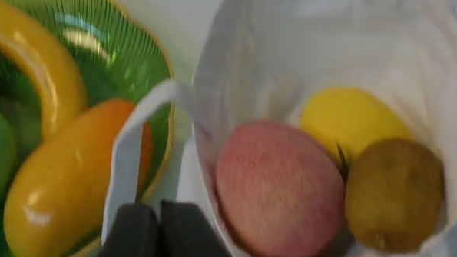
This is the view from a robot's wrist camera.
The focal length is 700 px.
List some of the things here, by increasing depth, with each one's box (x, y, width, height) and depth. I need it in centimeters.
- brown kiwi: [345, 139, 99, 115], 37.4 cm
- yellow lemon: [300, 87, 113, 81], 43.9 cm

